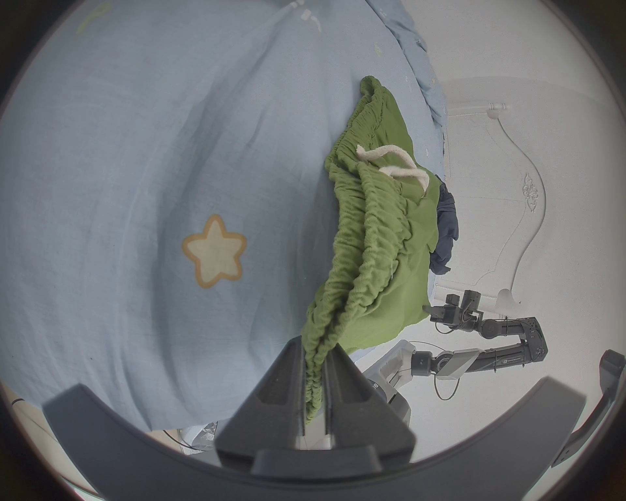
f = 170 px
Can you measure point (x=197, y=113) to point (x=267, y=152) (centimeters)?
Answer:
4.7 cm
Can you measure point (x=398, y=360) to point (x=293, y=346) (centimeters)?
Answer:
50.5 cm
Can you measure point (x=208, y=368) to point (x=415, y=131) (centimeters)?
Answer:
55.4 cm
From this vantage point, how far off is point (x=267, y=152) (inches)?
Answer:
3.7 in
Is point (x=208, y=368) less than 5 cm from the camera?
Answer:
no
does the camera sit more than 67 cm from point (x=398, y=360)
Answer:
no
